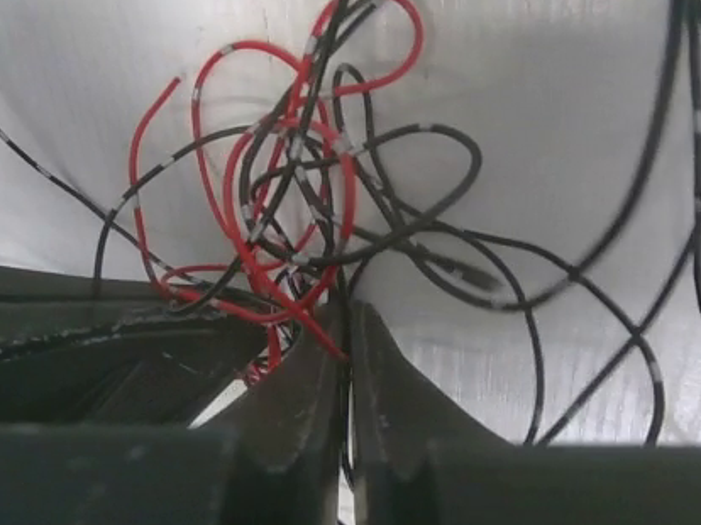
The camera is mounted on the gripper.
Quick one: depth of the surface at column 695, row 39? It's roughly 4.3 inches from the lens.
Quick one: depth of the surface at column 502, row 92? It's roughly 4.9 inches from the lens.
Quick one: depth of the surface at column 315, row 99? It's roughly 5.6 inches from the lens.
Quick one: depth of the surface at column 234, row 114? It's roughly 6.0 inches from the lens.
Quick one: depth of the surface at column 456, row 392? It's roughly 6.2 inches from the lens.
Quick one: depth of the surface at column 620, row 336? It's roughly 5.4 inches from the lens.
